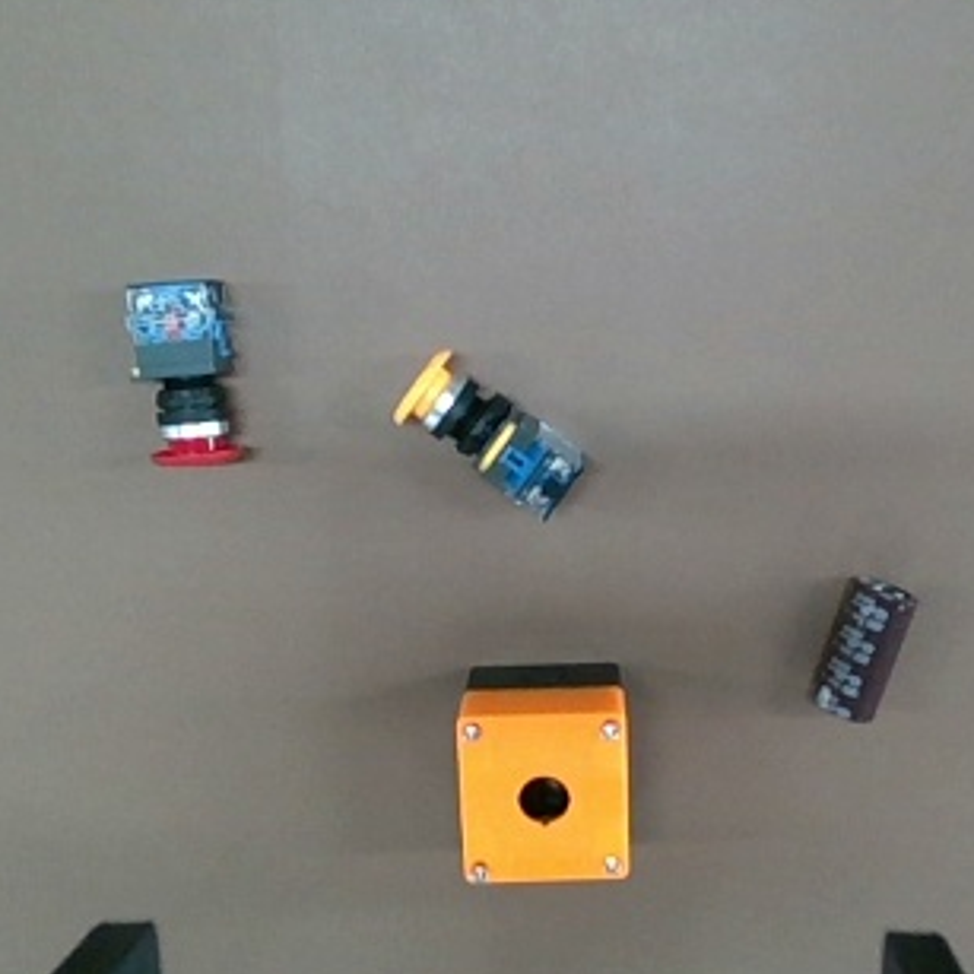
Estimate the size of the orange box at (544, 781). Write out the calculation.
True size ≈ 9.4 cm
Endpoints: (541, 668), (547, 881)
Size in pixels = √((547 - 541)² + (881 - 668)²) = 213 px
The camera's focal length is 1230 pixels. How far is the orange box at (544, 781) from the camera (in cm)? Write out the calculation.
Depth = focal length × true size / size in pixels = 1230 × 9.4 / 213 = 54.3 cm
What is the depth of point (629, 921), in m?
0.614
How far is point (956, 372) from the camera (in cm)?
55.2
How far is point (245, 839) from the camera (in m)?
0.596
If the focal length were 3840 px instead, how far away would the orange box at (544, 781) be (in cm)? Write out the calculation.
Depth = focal length × true size / size in pixels = 3840 × 9.4 / 213 = 169.5 cm
